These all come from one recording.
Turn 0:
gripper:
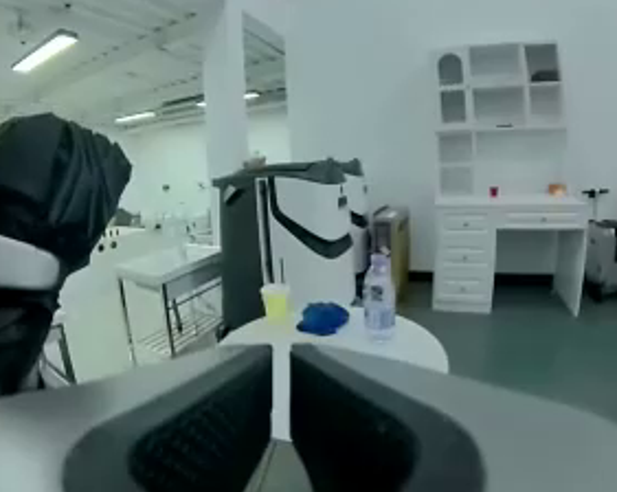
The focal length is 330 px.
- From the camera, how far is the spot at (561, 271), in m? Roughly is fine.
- 2.2 m from the camera.
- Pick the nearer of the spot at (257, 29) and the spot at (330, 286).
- The spot at (330, 286) is closest.
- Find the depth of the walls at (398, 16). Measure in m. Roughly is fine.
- I'd estimate 2.3 m.
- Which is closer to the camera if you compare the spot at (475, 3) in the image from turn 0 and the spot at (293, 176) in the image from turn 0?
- Closer: the spot at (293, 176) in the image from turn 0
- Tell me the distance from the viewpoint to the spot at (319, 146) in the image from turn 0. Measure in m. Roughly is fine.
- Depth: 2.9 m.
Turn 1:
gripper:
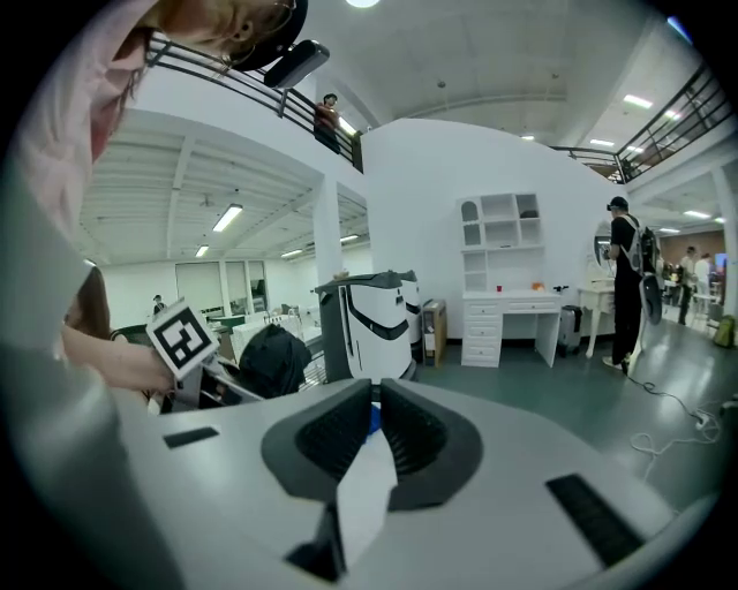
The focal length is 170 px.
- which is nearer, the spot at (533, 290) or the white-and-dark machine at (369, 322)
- the white-and-dark machine at (369, 322)
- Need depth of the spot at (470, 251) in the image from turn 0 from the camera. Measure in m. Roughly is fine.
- Close to 2.1 m.
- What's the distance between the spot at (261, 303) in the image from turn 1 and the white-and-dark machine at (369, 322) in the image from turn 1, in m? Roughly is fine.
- Looks like 5.3 m.
